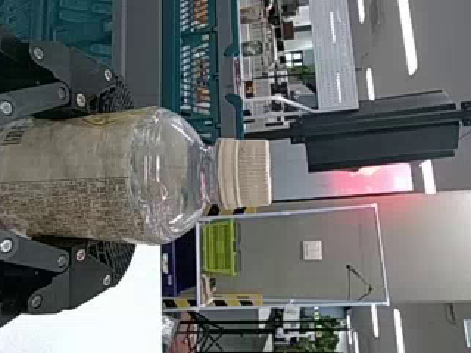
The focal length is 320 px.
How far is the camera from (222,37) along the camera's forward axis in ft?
1.962

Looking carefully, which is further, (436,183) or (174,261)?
(436,183)

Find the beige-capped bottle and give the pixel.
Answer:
(169, 177)

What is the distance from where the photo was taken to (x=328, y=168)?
161.4 centimetres

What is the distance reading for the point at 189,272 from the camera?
6.670 ft

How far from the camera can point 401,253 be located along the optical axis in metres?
2.035

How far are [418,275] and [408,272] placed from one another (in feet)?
0.205

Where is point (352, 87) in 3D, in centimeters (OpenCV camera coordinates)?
(58.7, -44.6, 157.1)

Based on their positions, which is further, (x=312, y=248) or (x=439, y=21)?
(x=439, y=21)

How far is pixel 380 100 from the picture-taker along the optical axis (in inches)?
61.85

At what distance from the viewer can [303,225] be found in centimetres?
221.7

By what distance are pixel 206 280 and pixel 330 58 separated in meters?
1.492

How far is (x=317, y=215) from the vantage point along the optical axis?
2.209 m

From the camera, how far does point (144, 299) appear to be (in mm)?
703

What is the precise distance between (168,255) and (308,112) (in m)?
1.108

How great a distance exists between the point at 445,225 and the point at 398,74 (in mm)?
3195

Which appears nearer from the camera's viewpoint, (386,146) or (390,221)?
(386,146)

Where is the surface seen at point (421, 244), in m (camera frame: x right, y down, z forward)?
(1.212, 0.447, 2.014)
